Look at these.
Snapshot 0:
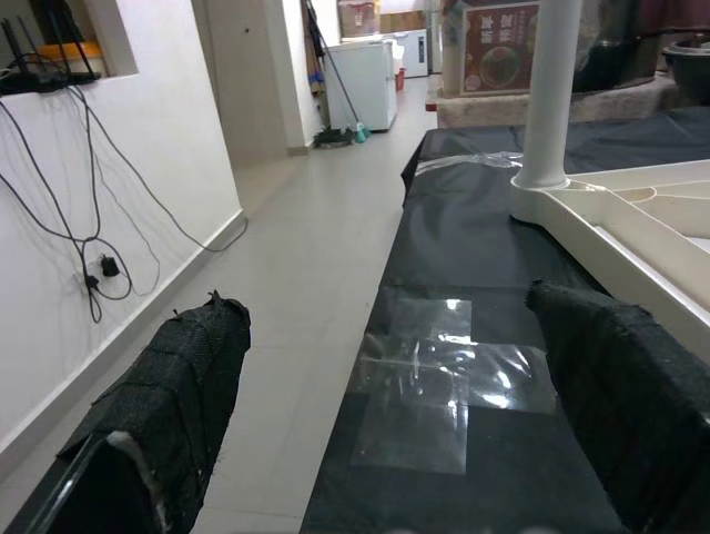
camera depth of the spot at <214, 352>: 8 cm
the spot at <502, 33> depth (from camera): 105 cm
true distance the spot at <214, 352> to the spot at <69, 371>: 150 cm
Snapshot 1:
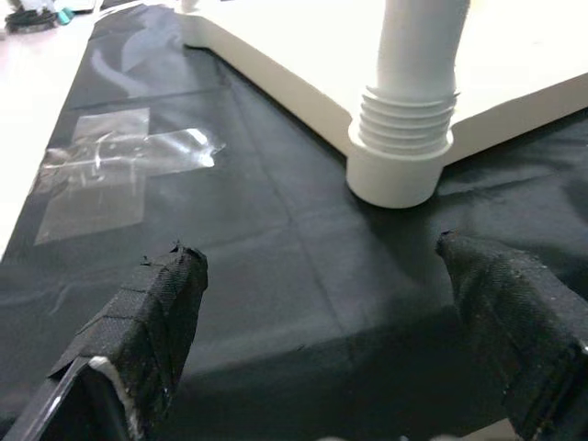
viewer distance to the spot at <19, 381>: 14 cm
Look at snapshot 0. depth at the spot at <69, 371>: 131 cm
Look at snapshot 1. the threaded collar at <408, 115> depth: 17 cm
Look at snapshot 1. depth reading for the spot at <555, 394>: 6 cm
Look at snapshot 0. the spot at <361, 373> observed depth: 28 cm
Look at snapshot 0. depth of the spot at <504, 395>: 25 cm
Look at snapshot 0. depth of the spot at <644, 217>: 35 cm
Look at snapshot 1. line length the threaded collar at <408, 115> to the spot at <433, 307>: 9 cm
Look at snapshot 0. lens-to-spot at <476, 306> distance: 32 cm
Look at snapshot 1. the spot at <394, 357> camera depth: 15 cm
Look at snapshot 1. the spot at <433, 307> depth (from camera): 16 cm
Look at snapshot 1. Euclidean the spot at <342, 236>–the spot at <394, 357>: 6 cm
